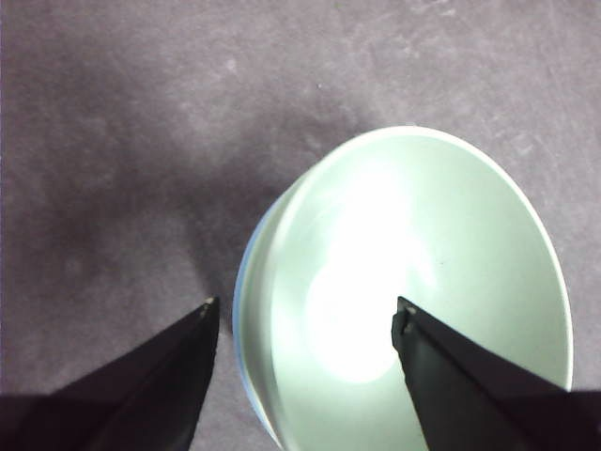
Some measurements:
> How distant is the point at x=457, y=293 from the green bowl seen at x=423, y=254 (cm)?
about 2.5 cm
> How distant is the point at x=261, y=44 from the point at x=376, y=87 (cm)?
about 7.4 cm
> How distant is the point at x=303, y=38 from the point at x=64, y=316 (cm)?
about 19.6 cm
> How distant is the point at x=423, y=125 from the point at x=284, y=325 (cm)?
about 15.4 cm
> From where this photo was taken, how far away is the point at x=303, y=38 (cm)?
about 25.5 cm
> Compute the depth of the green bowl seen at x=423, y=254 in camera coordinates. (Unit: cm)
about 21.9 cm
